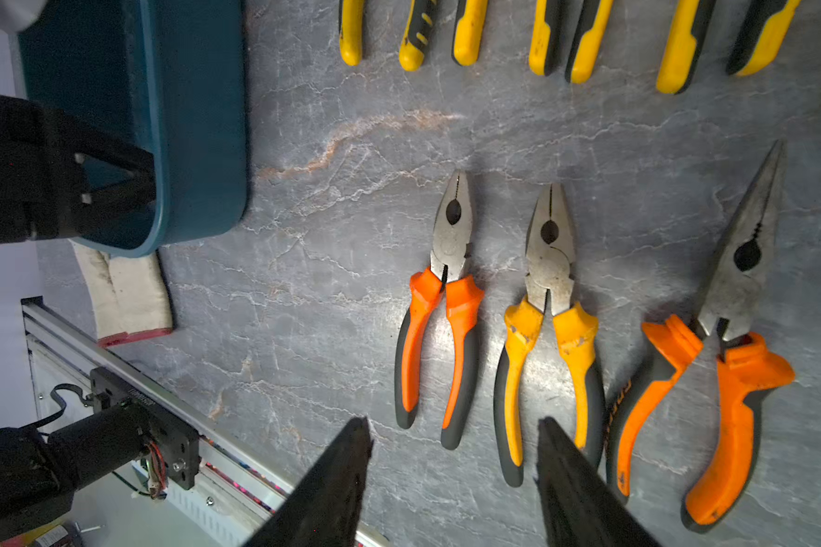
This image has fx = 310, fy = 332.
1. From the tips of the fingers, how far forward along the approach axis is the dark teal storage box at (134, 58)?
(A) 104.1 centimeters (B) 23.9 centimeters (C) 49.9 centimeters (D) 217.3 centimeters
B
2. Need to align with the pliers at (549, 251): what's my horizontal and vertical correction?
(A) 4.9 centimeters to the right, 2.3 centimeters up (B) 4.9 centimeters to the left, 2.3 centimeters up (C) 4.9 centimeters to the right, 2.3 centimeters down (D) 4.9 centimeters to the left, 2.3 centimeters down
A
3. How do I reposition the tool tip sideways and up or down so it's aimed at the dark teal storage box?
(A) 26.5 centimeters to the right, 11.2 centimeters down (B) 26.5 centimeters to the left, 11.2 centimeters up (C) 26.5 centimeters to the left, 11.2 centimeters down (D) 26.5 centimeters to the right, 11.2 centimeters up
B
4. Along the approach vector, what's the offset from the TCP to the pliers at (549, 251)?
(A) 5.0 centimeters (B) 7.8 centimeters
B
